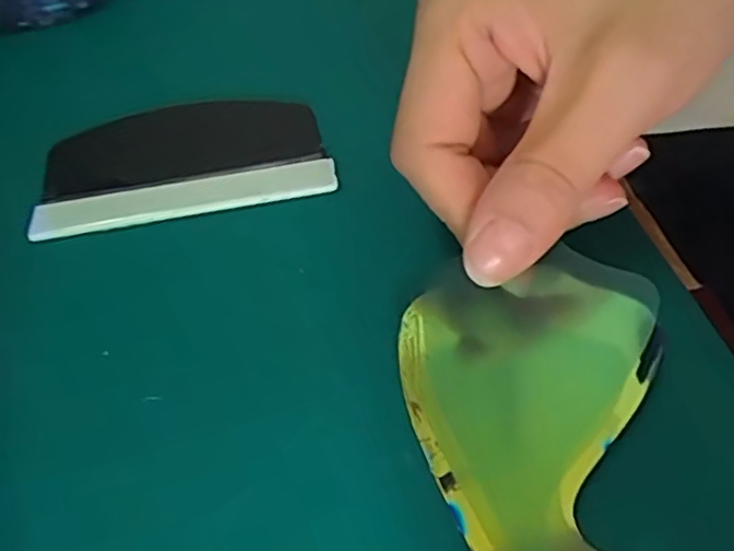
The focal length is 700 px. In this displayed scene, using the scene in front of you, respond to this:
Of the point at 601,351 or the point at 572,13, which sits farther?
the point at 601,351

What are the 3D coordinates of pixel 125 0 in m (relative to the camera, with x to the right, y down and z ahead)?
(-0.102, -0.116, 0.298)

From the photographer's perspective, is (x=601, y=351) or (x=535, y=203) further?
(x=601, y=351)

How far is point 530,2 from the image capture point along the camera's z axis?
0.545 feet

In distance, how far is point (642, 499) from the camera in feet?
0.52

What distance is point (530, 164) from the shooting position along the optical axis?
0.533 feet

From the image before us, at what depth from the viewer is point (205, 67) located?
34.3cm

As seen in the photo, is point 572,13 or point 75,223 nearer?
point 572,13

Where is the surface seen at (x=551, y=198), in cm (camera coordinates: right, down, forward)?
(4.2, -1.8, 16.2)

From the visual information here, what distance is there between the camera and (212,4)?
31.1cm

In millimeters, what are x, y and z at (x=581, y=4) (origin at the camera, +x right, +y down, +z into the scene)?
(50, -64, 166)

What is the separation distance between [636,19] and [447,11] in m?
0.04

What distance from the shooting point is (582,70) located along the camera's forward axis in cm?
16.3

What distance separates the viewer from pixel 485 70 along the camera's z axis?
0.570 ft

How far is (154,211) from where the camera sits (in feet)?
0.70

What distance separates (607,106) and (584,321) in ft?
0.21

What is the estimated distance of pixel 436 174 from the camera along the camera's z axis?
172 millimetres

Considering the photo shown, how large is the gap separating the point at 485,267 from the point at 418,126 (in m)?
0.04

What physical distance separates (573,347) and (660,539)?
61mm

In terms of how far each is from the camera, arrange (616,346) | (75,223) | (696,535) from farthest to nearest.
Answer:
(75,223) > (616,346) > (696,535)

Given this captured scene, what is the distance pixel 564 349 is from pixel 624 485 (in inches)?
1.99

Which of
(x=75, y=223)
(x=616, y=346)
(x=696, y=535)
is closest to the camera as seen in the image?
(x=696, y=535)

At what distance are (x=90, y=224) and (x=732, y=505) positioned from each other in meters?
0.19
